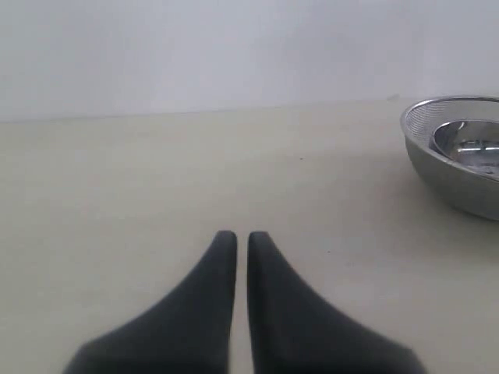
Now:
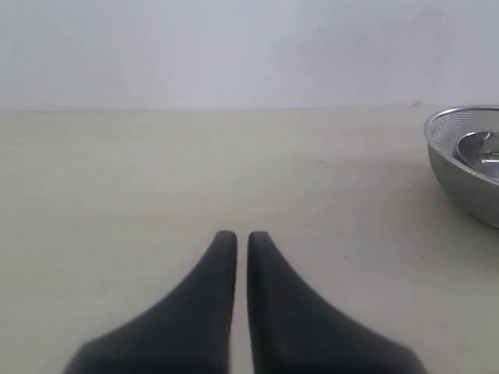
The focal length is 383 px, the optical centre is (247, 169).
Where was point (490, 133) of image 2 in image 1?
[464, 122]
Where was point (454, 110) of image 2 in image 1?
[430, 101]
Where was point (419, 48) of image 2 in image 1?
[393, 42]
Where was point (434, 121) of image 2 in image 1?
[410, 113]
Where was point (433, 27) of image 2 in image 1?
[405, 21]
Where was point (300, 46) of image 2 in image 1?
[276, 45]
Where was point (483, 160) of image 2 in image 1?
[459, 149]
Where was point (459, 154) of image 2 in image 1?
[435, 145]
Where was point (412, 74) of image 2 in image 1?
[388, 68]
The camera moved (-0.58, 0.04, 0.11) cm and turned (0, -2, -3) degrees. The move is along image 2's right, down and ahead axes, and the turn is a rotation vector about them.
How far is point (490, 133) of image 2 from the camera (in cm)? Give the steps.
In image 1: (464, 122)
Lens distortion: small
Corrected for the turn = (464, 122) rotated by (0, 2, 3) degrees = (484, 133)
Disparity in x = 484 - 490 = -6 px, too small to triangulate
Estimated depth ≈ 46.2 cm
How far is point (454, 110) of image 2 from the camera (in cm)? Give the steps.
In image 1: (430, 101)
Lens distortion: small
Corrected for the turn = (430, 101) rotated by (0, 2, 3) degrees = (450, 110)
Disparity in x = 450 - 454 = -4 px, too small to triangulate
Estimated depth ≈ 50.7 cm
